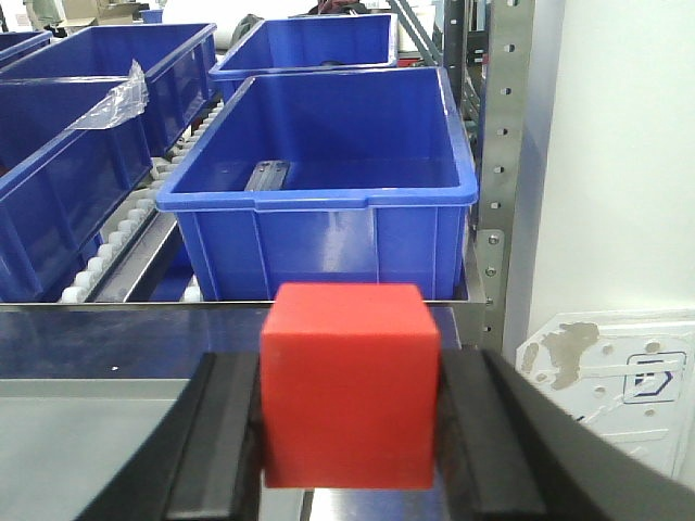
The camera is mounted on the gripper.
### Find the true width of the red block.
Roughly 3 centimeters.

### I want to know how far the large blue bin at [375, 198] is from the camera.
Roughly 56 centimeters.

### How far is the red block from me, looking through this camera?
Roughly 9 centimeters.

